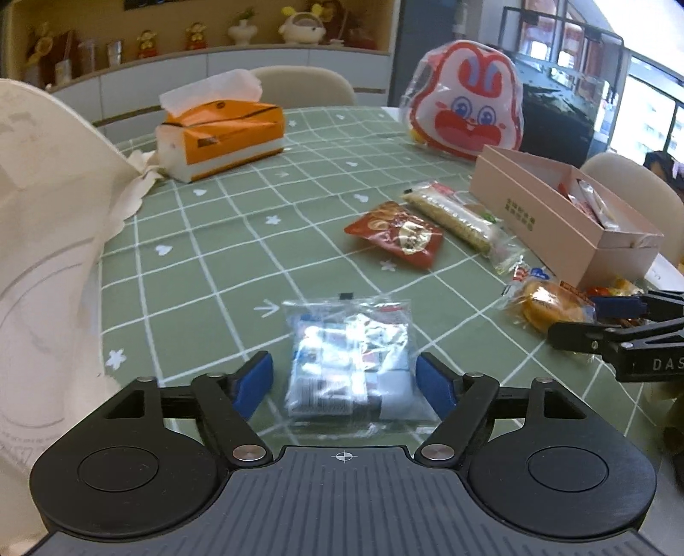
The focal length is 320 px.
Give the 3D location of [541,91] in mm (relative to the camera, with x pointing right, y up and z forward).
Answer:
(1382, 1335, 1619)

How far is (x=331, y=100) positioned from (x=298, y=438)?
882 millimetres

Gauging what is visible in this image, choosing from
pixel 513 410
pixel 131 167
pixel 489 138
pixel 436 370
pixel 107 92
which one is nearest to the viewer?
pixel 513 410

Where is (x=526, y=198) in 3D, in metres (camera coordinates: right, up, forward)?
(0.188, 0.087, 0.282)

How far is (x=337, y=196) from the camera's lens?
32.3 centimetres

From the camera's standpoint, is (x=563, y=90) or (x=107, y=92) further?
(x=563, y=90)

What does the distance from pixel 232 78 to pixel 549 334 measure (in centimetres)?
42.7

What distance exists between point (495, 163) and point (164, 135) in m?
0.394

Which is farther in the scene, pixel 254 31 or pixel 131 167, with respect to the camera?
pixel 254 31

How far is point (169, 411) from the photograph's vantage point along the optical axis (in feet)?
0.261

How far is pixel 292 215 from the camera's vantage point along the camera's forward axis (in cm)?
28.6

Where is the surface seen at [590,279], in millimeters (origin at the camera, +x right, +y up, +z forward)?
(228, 4, 230)

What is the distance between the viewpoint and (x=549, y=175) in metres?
0.385

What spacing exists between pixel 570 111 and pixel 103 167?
233.1 centimetres

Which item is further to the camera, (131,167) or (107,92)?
(107,92)

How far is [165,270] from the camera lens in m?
0.212

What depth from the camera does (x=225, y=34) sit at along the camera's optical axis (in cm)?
102.1

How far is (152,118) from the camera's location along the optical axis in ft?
2.999

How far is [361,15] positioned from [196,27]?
2.629 ft

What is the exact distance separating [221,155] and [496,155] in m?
0.321

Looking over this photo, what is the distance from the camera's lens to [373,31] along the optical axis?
3.908 ft

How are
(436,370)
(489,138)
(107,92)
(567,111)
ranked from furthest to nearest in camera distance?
(567,111) > (107,92) > (489,138) > (436,370)

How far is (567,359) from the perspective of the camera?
7.01 inches
